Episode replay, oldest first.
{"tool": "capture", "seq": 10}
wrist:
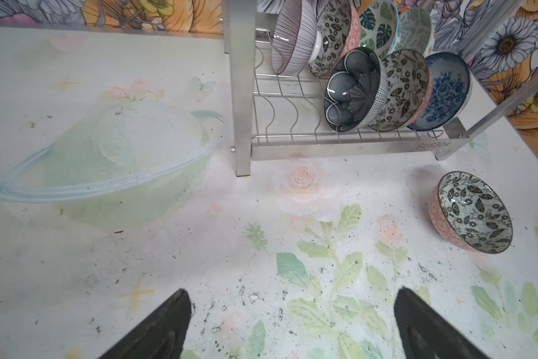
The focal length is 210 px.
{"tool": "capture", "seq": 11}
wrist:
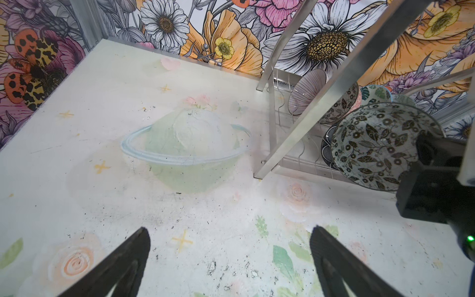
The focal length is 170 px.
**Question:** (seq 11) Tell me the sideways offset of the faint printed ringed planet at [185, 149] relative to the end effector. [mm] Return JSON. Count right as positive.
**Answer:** {"right_mm": -93}

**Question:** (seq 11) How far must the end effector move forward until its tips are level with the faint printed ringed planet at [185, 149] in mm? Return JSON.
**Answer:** {"result_mm": 247}

